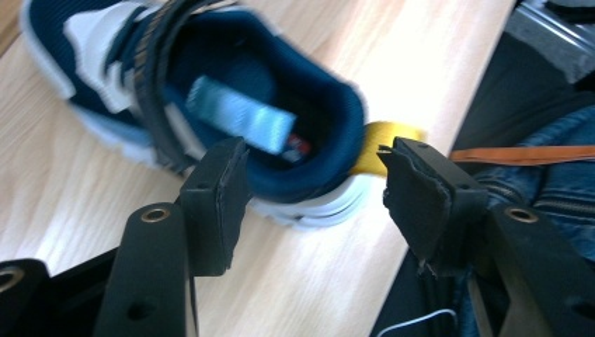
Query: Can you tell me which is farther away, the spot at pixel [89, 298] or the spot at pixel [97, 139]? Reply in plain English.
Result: When the spot at pixel [89, 298] and the spot at pixel [97, 139] are compared by camera distance, the farther is the spot at pixel [97, 139].
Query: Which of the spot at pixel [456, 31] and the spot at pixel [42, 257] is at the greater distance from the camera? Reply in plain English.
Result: Between the spot at pixel [456, 31] and the spot at pixel [42, 257], the greater distance from the camera belongs to the spot at pixel [456, 31].
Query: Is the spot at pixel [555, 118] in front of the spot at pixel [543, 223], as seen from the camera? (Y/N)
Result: N
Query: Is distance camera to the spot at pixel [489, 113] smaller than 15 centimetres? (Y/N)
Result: N
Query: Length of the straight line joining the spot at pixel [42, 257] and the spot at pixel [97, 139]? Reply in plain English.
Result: The distance separating the spot at pixel [42, 257] and the spot at pixel [97, 139] is roughly 7.9 centimetres.
